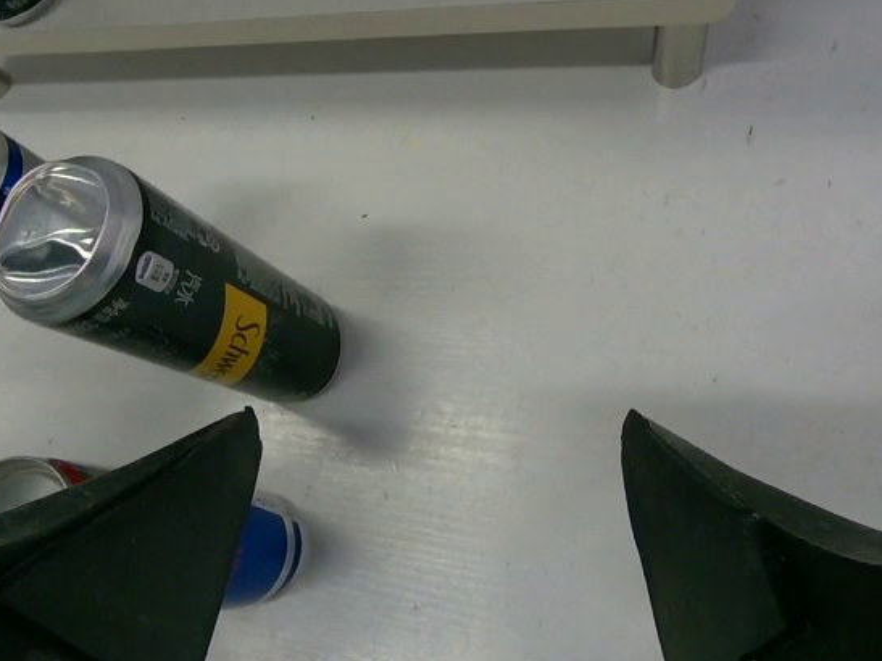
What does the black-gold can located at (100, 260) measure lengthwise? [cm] 14.2 centimetres
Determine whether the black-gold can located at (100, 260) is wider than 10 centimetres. No
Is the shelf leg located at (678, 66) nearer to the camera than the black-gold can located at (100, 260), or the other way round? The black-gold can
